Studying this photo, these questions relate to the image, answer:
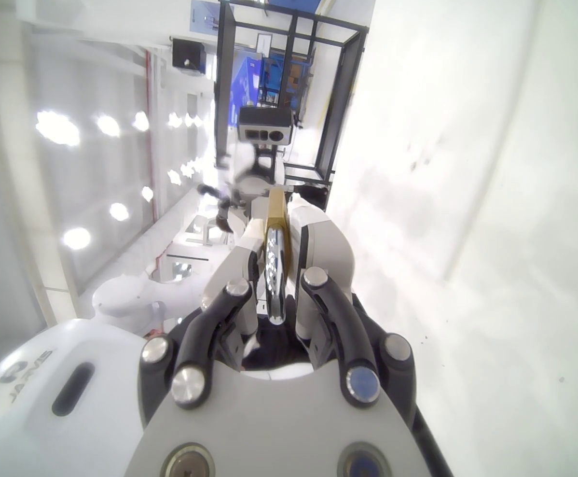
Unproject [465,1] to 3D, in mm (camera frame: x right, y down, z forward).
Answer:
(199, -264, 224)

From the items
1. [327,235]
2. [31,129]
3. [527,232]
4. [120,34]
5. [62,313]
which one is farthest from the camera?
[62,313]

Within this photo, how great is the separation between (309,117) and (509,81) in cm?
420.2

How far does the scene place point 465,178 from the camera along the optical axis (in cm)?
22.6

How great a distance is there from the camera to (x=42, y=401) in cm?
23.7

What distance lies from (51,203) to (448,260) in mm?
4742

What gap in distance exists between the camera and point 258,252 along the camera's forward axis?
0.107 m

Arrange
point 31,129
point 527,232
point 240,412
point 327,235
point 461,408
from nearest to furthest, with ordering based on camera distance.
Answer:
point 240,412
point 327,235
point 527,232
point 461,408
point 31,129

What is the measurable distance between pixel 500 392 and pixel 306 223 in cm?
21.4

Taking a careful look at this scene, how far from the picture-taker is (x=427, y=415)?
9.46 inches

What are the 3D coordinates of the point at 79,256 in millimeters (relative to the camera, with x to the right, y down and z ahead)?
(-3610, 320, 3764)

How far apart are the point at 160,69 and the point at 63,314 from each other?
4904mm

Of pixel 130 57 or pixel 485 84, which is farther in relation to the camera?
pixel 130 57

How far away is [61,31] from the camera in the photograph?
113.73 inches

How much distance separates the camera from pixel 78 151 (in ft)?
11.249

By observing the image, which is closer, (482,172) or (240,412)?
(240,412)

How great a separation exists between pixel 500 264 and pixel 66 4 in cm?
566.8

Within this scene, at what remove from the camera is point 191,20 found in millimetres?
3503

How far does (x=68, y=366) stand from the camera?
0.914ft

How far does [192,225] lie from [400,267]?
598.9 cm

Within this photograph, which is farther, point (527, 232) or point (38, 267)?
point (38, 267)

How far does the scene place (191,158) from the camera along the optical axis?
19.379 feet

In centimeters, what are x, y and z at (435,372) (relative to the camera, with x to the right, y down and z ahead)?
(15.2, 13.9, 24.0)
